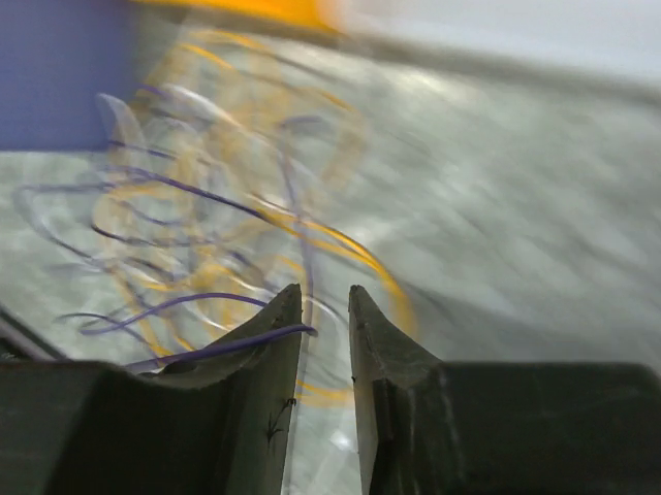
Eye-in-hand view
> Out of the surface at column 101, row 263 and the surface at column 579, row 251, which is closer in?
the surface at column 579, row 251
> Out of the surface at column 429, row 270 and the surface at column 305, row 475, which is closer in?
the surface at column 429, row 270
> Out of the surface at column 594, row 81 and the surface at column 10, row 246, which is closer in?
the surface at column 594, row 81
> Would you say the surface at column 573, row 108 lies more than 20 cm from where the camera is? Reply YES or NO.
NO
